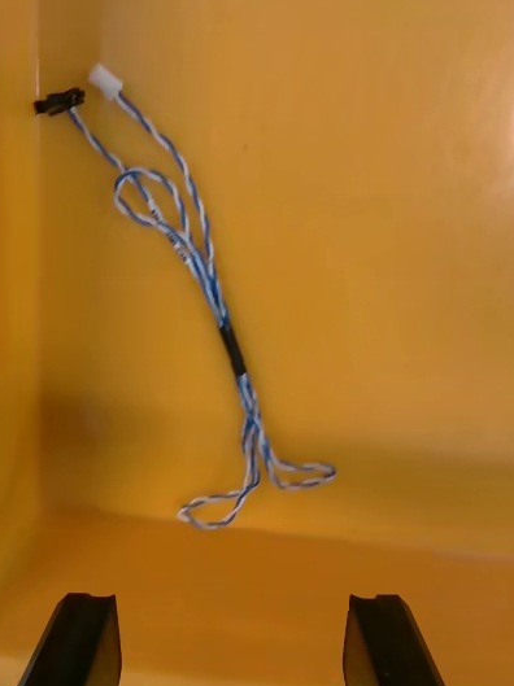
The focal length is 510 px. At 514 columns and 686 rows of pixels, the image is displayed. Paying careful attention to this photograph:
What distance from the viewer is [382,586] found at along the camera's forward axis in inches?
7.67

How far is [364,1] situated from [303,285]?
81 millimetres

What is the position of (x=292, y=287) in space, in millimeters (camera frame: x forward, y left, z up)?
(171, -12, 18)

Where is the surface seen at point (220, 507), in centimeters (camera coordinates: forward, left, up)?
(20.3, 1.5, -6.6)

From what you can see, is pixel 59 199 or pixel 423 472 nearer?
pixel 59 199

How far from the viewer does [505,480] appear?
201mm

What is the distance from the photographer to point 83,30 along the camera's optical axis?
0.476 feet

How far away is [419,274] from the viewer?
0.171 metres

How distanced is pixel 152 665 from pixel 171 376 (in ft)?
0.304

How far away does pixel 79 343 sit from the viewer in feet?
0.583

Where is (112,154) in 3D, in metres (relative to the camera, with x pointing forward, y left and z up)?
(0.156, 0.044, 0.057)

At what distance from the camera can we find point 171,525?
20.4cm

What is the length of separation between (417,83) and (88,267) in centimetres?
11.5

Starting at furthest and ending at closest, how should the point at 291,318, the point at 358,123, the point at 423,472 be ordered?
the point at 423,472
the point at 291,318
the point at 358,123

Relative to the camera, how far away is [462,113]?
0.507ft

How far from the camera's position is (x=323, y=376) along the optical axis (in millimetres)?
183

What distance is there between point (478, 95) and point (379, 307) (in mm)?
68

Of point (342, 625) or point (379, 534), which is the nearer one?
point (342, 625)

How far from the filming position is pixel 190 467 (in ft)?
0.643

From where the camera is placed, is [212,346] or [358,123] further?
[212,346]

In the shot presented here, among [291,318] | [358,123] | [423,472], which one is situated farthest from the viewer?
[423,472]

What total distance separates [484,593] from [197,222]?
17.8 centimetres

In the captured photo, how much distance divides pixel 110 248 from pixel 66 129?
3.7 cm
